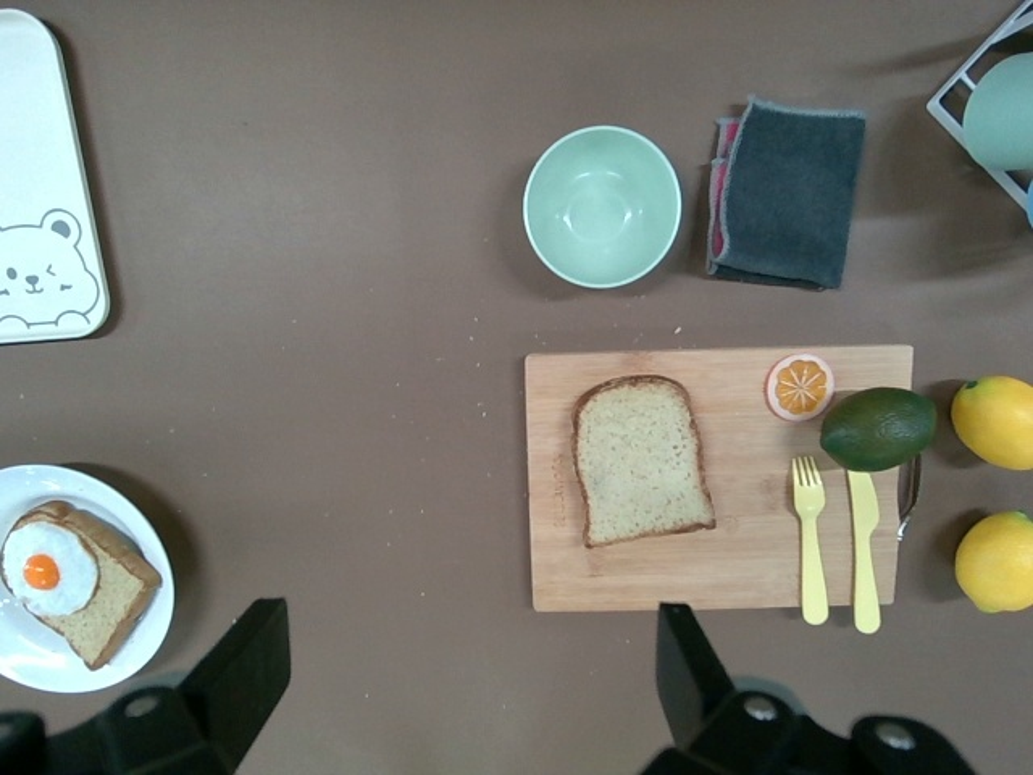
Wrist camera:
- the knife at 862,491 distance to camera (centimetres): 54
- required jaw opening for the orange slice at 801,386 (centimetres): 6
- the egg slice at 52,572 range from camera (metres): 0.56
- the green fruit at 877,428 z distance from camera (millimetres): 477
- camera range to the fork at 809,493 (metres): 0.54
